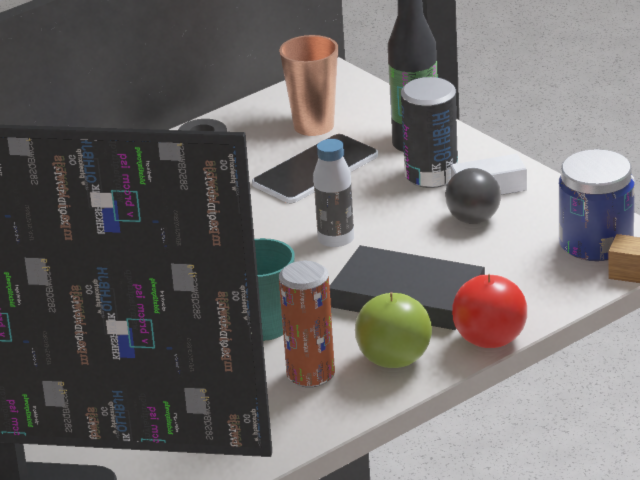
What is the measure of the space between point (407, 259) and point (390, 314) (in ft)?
0.62

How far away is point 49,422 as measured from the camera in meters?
2.44

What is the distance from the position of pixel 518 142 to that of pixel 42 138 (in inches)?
94.24

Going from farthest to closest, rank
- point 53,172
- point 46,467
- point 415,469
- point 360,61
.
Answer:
point 360,61 > point 415,469 > point 46,467 > point 53,172

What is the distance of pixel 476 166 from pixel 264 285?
40.4cm

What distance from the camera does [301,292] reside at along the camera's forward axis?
261.4cm

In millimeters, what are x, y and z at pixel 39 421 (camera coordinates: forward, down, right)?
(2439, 178, -276)

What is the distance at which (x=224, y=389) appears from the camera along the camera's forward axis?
2.38m

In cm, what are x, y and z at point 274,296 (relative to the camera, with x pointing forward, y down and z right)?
(272.9, 6.2, -5.0)

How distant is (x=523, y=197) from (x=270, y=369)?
0.45 metres

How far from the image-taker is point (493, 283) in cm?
269.8

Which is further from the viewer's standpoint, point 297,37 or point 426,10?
point 426,10

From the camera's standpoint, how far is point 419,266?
2.83 metres

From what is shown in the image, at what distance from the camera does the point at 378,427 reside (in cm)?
261.9

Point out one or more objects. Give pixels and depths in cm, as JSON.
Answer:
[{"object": "ball", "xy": [473, 195], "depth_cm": 290.7}, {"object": "box", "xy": [402, 278], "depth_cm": 281.0}]

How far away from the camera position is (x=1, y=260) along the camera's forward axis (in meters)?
2.34

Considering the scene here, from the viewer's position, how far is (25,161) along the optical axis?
7.479ft

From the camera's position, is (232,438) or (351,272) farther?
(351,272)
